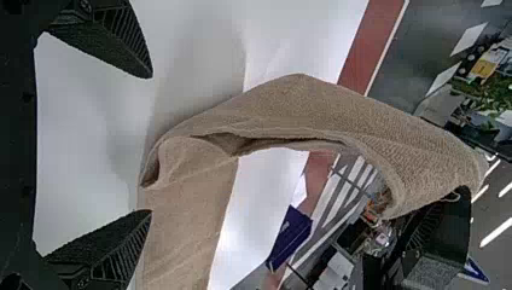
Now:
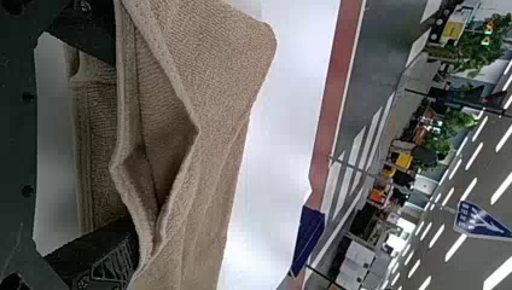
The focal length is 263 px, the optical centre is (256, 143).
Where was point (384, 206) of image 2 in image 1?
[376, 225]
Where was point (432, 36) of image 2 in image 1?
[461, 70]
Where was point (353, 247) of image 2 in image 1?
[336, 257]
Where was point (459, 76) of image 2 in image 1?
[481, 114]
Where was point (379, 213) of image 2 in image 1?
[370, 231]
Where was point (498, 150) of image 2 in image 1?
[500, 196]
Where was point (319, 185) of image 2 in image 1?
[315, 192]
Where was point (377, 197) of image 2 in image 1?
[370, 216]
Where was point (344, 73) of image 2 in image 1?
[361, 92]
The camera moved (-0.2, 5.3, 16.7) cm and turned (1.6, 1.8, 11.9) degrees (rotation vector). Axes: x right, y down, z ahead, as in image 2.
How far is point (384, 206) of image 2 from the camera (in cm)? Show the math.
Same point in image 1: (376, 225)
Lens distortion: small
With the camera's turn undone = (376, 225) rotated by (-1.6, -1.8, -11.9) degrees = (382, 206)
Shift in x = 382 - 384 = -2 px, too small to triangulate
Estimated depth ≈ 818.4 cm
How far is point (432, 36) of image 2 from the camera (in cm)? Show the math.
Same point in image 1: (461, 70)
Lens distortion: small
With the camera's turn undone = (461, 70) rotated by (-1.6, -1.8, -11.9) degrees = (428, 41)
Shift in y = 41 - 36 = 5 px, too small to triangulate
Estimated depth ≈ 689.1 cm
